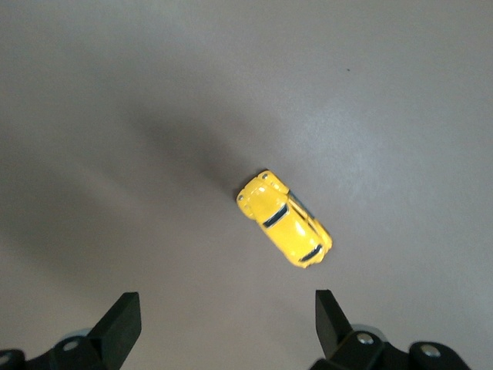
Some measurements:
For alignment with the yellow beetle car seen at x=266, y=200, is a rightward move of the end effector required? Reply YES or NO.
YES

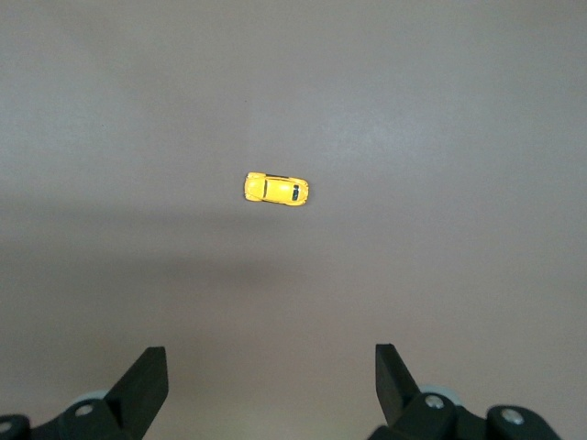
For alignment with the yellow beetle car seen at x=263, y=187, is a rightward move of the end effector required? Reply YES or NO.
NO

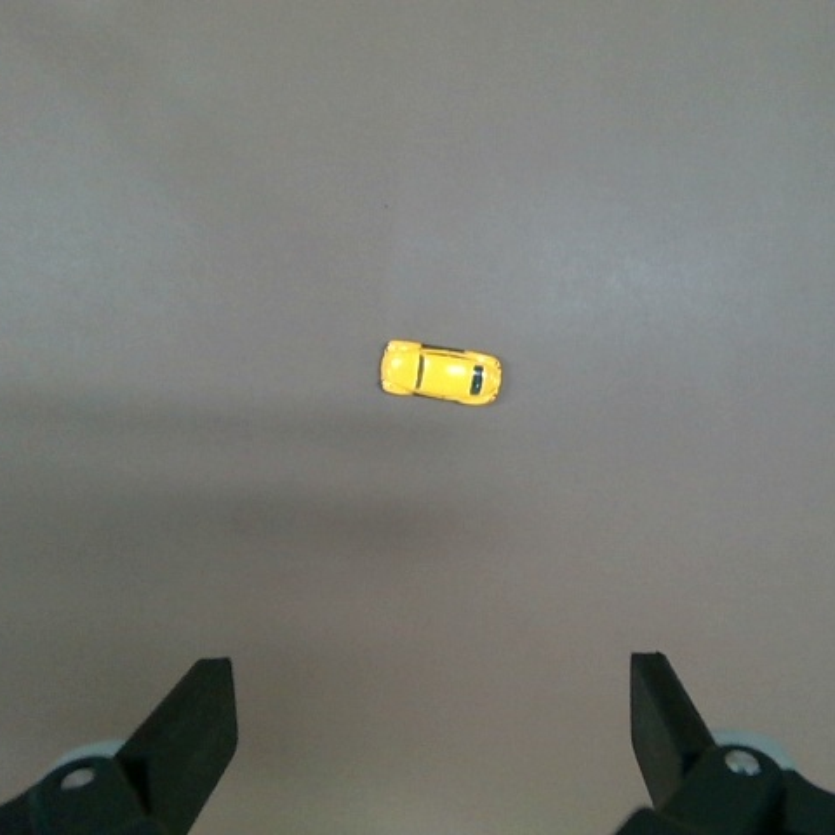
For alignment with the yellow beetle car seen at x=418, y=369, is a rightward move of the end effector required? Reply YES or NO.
NO

